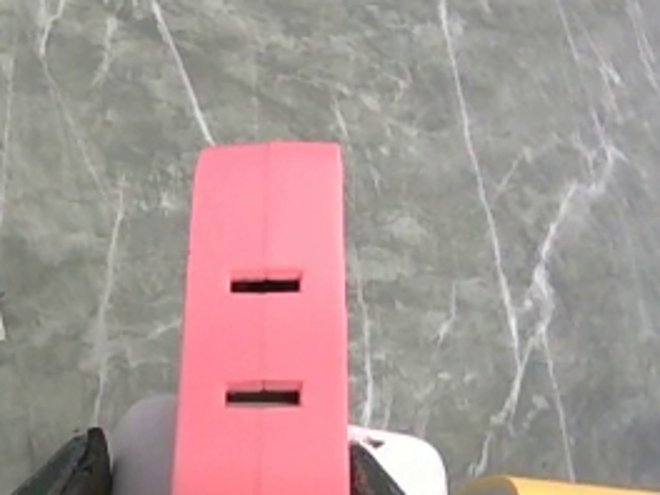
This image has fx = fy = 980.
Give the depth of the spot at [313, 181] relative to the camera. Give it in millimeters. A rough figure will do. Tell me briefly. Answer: Roughly 103 millimeters from the viewpoint.
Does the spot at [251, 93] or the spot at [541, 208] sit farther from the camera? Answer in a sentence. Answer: The spot at [541, 208] is deeper.
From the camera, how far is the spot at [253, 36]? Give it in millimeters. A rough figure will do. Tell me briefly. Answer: Maybe 307 millimeters.
